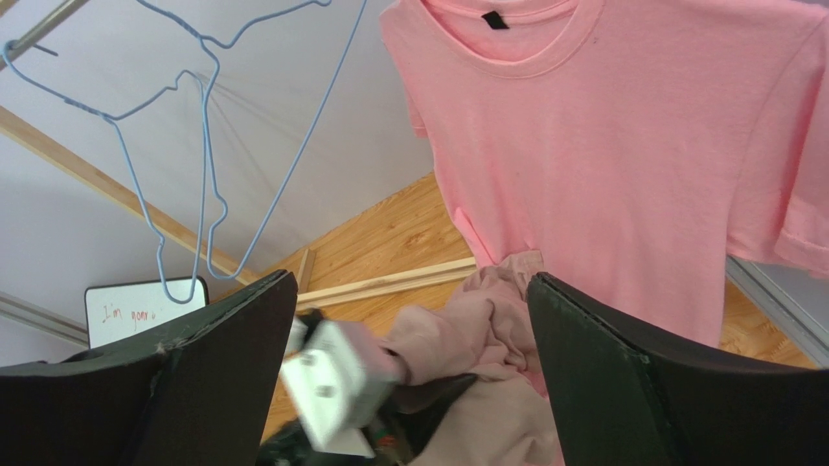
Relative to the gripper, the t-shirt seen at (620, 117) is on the right.
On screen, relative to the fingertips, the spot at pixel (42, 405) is lower.
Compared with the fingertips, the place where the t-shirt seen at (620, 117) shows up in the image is higher.
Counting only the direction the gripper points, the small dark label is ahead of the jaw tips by 0.283 m.
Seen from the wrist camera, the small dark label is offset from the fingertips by 0.075 m to the right.
